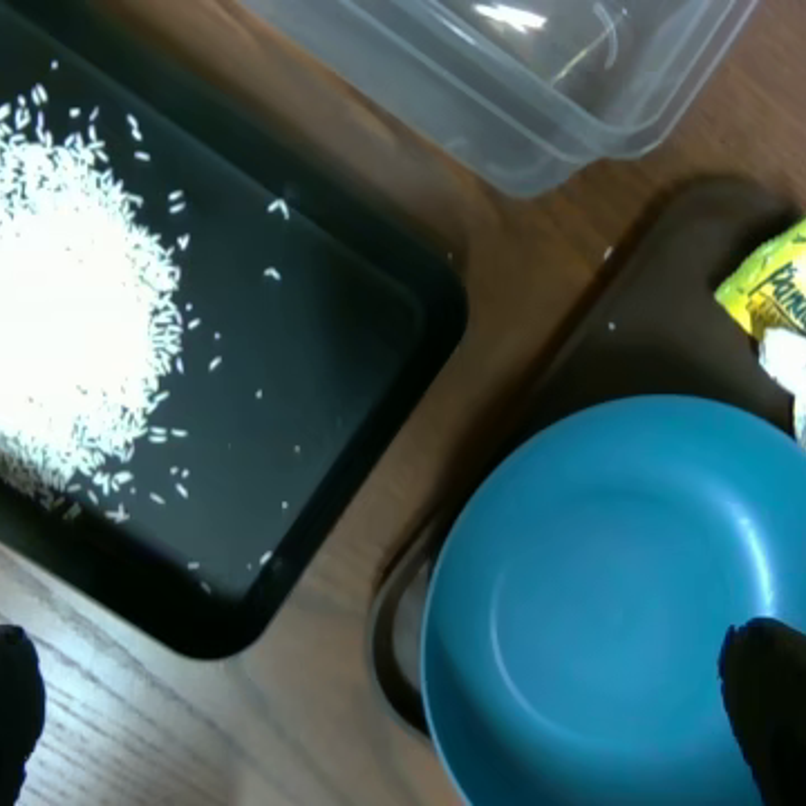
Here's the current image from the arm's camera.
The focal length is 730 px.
Query: Which way, and how far, should the hand shift sideways to be centered on the blue plate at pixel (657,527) in centimetres?
Result: right by 13.2
Query: In the photo, does the black tray at pixel (334,336) appear to the left of the hand?
Result: Yes.
Query: Along the gripper's pointing direction, how far is the fingertip plane from the black tray at pixel (334,336) in centimetres? Number only.
Result: 23.4
Query: Find the depth of the blue plate. In centimetres, please. Number only.
Result: 34.1
